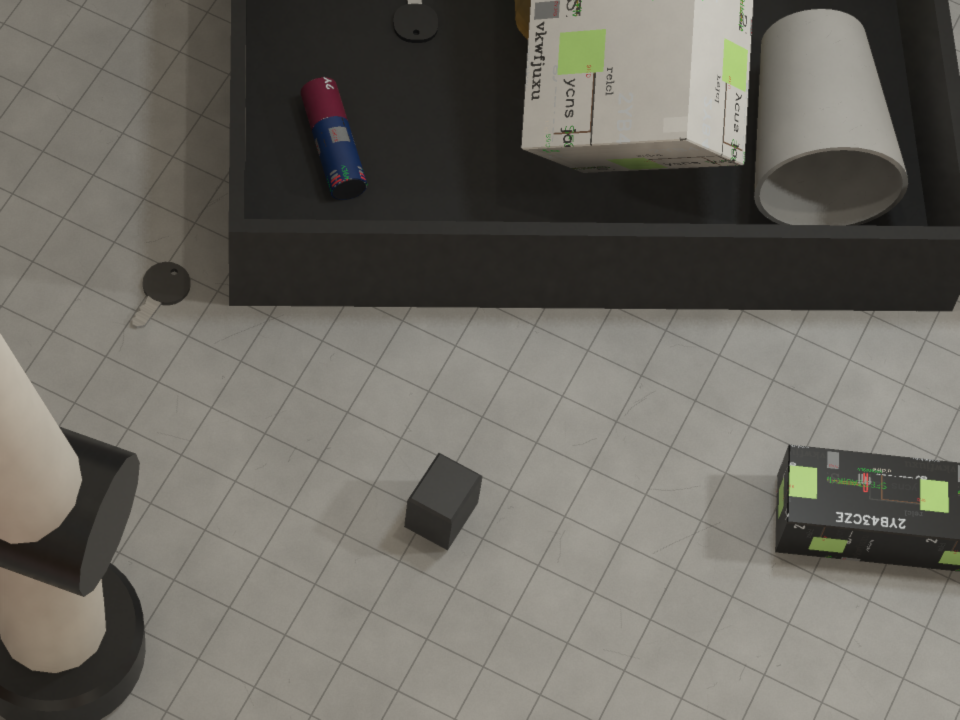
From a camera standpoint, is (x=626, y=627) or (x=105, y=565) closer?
(x=105, y=565)

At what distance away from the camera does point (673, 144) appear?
1.399 m

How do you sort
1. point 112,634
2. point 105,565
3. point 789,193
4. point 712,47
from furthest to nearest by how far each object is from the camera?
point 789,193 → point 712,47 → point 112,634 → point 105,565

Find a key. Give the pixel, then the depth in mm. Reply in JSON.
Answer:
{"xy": [415, 22], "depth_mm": 1557}

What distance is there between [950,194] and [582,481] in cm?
25.9

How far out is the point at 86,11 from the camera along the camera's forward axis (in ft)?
5.086

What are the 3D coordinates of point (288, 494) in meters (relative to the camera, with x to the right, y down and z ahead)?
(-0.100, 0.070, 1.408)

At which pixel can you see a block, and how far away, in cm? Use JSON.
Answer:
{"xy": [443, 501], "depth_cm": 137.4}

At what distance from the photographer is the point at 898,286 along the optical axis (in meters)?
1.469

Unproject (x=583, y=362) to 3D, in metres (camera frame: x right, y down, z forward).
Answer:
(0.056, 0.001, 1.461)

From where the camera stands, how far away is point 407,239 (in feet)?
4.622

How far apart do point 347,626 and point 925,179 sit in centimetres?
42.6

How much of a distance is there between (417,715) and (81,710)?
16.8 cm

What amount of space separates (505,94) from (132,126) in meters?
0.213

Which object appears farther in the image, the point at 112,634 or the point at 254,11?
the point at 254,11

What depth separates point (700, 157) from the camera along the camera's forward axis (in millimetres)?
1428

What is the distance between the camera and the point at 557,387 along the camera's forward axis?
145.2cm

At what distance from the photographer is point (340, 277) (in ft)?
4.723

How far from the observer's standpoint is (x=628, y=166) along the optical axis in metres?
1.466
